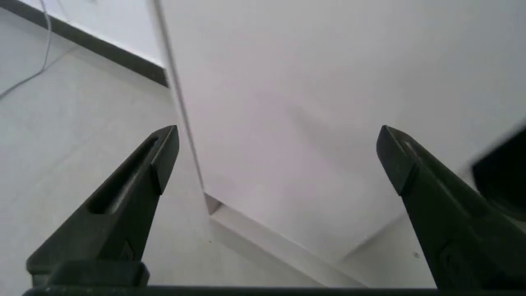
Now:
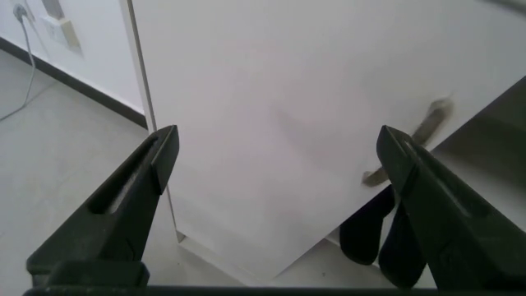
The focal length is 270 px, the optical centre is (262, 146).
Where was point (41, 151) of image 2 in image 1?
[56, 116]
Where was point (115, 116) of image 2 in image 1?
[136, 77]
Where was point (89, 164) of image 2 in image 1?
[106, 128]
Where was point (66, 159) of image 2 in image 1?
[81, 123]
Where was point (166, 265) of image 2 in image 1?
[195, 243]
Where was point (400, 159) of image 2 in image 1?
on the gripper
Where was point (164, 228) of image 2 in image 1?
[192, 198]
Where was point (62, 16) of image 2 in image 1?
out of view
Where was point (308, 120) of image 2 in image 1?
out of view
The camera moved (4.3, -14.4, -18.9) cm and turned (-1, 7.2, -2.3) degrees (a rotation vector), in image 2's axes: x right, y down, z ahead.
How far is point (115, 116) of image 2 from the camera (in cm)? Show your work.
In image 1: (136, 77)
Lens distortion: small
Without the rotation = (136, 77) rotated by (1, -7.2, 2.3) degrees = (94, 61)
Parallax in y = 61 - 116 = -55 px
Pixels from centre = 61 - 146 = -85 px
Depth = (focal length * move down - pixels from centre * move ahead) / parallax = (270 * (-14.4) - (-85) * (-18.9)) / (-55) = (-3888 - 1606.5) / (-55) = -5494.5 / (-55) = 99.9 cm
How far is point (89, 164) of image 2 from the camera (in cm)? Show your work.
In image 1: (106, 128)
Lens distortion: small
Without the rotation = (106, 128) rotated by (1, -7.2, 2.3) degrees = (58, 114)
Parallax in y = 114 - 164 = -50 px
Pixels from centre = 114 - 146 = -32 px
Depth = (focal length * move down - pixels from centre * move ahead) / parallax = (270 * (-14.4) - (-32) * (-18.9)) / (-50) = (-3888 - 604.8) / (-50) = -4492.8 / (-50) = 89.9 cm
